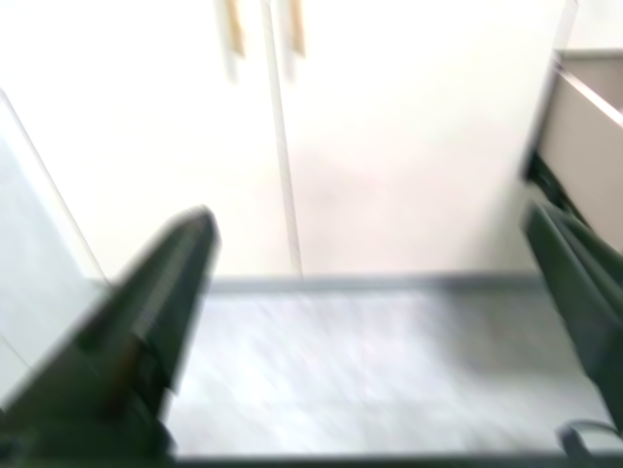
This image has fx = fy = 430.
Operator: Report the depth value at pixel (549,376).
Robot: I'd estimate 77.8 cm.
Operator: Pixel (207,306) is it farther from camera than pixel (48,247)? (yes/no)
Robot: Yes.
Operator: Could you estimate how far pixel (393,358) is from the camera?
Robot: 83.6 cm.
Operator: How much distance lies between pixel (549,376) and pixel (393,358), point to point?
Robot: The distance is about 30.6 cm.
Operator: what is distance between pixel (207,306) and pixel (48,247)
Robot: About 33.6 cm.
